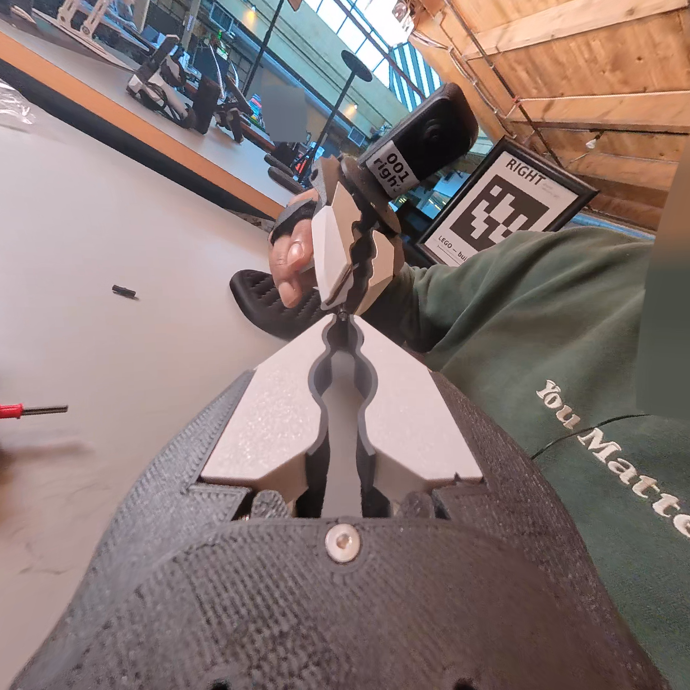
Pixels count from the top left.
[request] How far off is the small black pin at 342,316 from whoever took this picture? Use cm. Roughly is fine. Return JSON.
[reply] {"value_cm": 13}
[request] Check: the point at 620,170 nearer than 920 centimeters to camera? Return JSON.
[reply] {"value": true}
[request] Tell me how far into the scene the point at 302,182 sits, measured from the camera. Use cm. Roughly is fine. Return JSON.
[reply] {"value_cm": 349}
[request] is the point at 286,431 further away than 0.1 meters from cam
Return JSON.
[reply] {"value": false}
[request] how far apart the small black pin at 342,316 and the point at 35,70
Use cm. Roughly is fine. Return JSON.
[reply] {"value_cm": 65}
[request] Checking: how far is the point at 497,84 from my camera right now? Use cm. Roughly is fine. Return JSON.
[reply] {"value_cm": 423}
